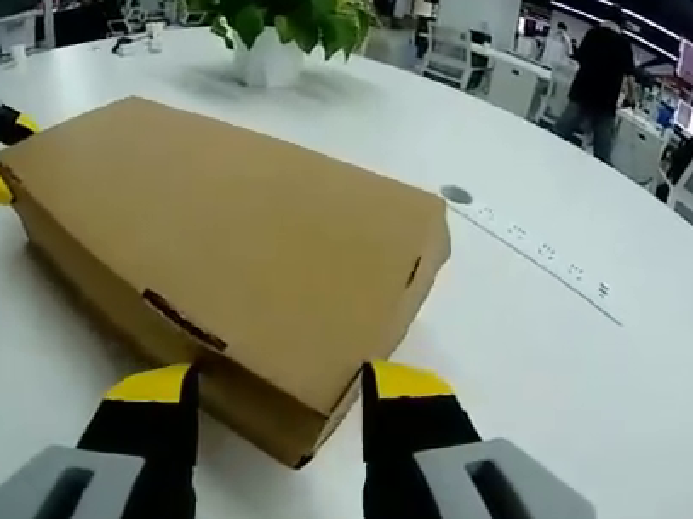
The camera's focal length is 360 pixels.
pixel (21, 142) camera depth = 17.9 centimeters
pixel (292, 336) distance to camera = 11.7 centimeters
pixel (533, 116) rearward offset from pixel (508, 317) = 223.6 centimeters
depth to pixel (355, 75) = 81.8 centimeters
real distance pixel (355, 75) to pixel (292, 336) = 85.2 centimeters
dist pixel (533, 116) to pixel (305, 472) = 309.4 centimeters
closest between pixel (475, 254) and pixel (305, 472) = pixel (305, 472)
estimated 3D distance, pixel (21, 142) to pixel (508, 317) = 41.6 centimeters
